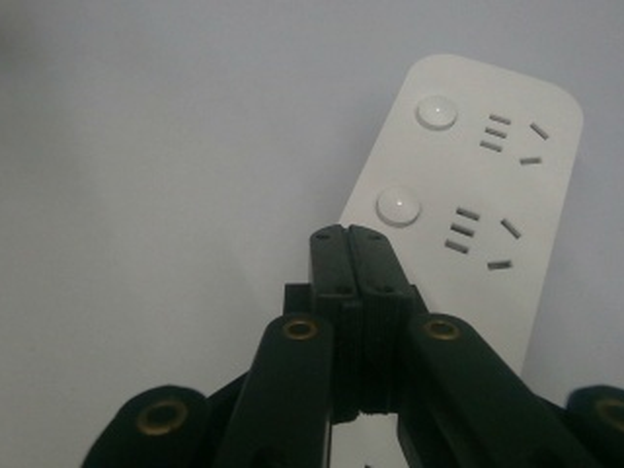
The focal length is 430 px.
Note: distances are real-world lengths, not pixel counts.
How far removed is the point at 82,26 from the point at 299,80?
12.7cm

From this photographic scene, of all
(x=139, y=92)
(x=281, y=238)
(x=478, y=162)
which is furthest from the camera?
(x=139, y=92)

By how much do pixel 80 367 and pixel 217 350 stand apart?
0.052 metres

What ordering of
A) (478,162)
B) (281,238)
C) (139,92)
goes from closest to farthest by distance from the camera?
1. (478,162)
2. (281,238)
3. (139,92)

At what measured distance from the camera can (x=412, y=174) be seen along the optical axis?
0.151 m

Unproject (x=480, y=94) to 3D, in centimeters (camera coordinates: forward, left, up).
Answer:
(16.4, -6.5, 5.4)

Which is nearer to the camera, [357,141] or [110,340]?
[110,340]

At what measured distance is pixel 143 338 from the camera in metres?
0.160

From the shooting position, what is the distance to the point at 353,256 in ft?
0.302

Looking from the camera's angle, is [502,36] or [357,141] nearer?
[357,141]

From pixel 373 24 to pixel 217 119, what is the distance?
0.099 metres

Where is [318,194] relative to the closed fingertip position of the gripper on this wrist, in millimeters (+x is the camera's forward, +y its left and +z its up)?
(73, 3, 24)

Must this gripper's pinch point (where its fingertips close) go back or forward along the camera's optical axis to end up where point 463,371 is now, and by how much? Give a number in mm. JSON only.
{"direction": "back", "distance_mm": 51}

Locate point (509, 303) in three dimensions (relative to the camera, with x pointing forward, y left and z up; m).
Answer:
(0.132, -0.061, -0.021)

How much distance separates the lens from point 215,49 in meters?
0.220

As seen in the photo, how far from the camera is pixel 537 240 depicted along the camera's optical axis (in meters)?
0.140

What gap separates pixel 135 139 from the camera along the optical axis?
0.649 ft

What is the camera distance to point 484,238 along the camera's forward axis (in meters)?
0.141

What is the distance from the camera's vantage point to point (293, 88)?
209 millimetres

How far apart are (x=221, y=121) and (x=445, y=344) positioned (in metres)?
0.164

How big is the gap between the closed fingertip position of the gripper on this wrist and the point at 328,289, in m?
0.035

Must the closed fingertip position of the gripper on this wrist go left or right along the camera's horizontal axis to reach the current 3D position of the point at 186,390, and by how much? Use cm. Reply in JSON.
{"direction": "left", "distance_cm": 2.3}

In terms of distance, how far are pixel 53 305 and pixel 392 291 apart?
5.84 inches

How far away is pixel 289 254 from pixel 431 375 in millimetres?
116

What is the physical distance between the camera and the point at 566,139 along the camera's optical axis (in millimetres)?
155

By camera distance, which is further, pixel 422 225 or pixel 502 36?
pixel 502 36

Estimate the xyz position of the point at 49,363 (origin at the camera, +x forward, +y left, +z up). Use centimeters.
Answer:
(15.6, 9.9, -4.9)
